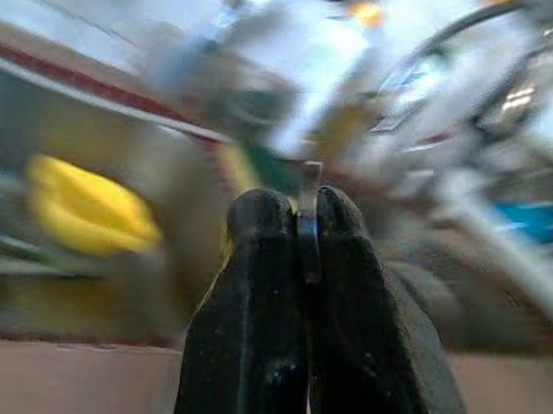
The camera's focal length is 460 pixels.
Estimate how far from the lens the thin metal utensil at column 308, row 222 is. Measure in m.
Its depth is about 0.086m.
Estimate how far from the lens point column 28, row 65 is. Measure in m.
Its depth is about 0.437m.
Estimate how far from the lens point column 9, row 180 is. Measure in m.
Its depth is about 0.493m.
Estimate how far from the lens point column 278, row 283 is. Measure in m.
Its depth is about 0.070m.
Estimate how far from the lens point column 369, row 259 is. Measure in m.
Its depth is about 0.074m.
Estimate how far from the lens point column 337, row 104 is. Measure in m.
Its depth is about 0.628m.
